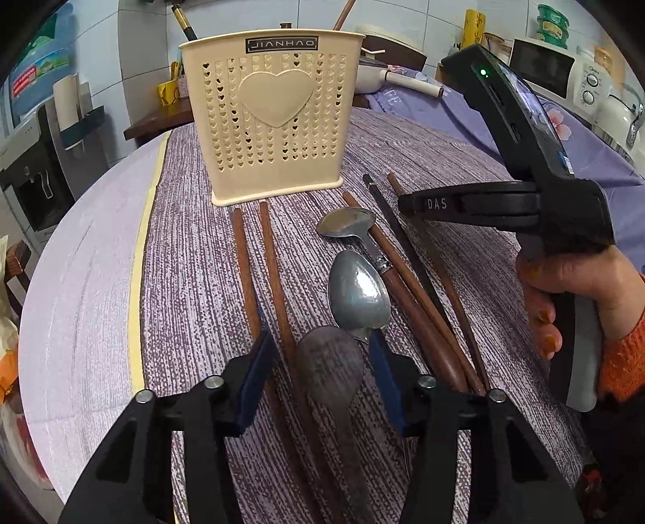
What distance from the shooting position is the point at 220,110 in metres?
0.146

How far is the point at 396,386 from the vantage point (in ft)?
0.238

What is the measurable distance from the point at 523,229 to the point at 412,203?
68 millimetres

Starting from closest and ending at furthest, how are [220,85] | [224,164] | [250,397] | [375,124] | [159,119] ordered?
1. [250,397]
2. [220,85]
3. [224,164]
4. [375,124]
5. [159,119]

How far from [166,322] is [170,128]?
750 mm

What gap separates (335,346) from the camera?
135 millimetres

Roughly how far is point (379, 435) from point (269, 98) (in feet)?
0.753

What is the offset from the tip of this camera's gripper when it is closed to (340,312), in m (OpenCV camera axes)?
(0.011, -0.011, 0.009)

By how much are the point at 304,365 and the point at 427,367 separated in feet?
0.231

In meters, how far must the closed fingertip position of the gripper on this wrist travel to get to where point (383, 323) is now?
0.038

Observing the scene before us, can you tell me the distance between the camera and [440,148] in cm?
35.2

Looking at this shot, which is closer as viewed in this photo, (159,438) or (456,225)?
(159,438)

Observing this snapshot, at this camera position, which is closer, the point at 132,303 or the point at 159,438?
the point at 159,438

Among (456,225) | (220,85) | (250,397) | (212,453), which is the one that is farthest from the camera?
(456,225)

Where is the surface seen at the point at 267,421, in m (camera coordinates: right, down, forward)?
(-0.028, 0.075, 0.106)

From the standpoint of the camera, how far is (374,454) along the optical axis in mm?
96

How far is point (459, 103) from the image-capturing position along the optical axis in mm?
548

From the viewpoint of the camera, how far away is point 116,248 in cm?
17.4

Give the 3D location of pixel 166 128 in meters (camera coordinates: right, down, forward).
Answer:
(-0.489, -0.446, 0.566)

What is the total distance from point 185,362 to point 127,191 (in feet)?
0.862

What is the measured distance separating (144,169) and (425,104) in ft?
2.407

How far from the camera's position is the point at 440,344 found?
0.408 feet

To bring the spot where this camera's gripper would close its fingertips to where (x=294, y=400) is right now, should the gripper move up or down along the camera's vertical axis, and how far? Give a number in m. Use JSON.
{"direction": "down", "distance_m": 0.031}

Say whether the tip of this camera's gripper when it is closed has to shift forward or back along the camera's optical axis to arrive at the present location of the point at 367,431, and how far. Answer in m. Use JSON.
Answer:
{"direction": "back", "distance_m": 0.026}

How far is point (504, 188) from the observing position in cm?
7.8

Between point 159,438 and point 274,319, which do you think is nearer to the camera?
point 159,438

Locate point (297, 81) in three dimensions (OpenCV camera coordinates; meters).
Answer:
(-0.019, -0.143, 0.146)
